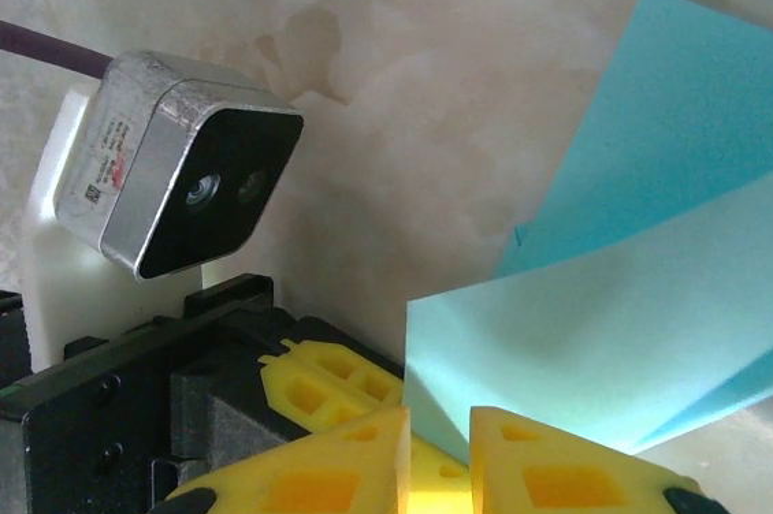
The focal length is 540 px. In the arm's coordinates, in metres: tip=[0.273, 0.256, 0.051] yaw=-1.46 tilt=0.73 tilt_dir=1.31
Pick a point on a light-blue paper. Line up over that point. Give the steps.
Light-blue paper: at (688, 278)
Where the gripper would land: (535, 368)
Gap right in the image ≈ 0.029 m
Gap up in the image ≈ 0.025 m
Image right, in the arm's axes = (cos(yaw), sin(yaw)) = (cos(-1.46), sin(-1.46)) = (0.111, -0.994)
Image up, in the arm's axes = (-sin(yaw), cos(yaw)) = (0.994, 0.111)
Move = gap right × image right + gap up × image up = 0.029 × (0.111, -0.994) + 0.025 × (0.994, 0.111) = (0.028, -0.026) m
Goal = tip + move = (0.273, 0.256) + (0.028, -0.026) = (0.301, 0.230) m
Distance to move = √(0.028² + (-0.026)²) = 0.038 m
Lined up already (within 0.02 m)? 0.038 ≥ 0.02, so no
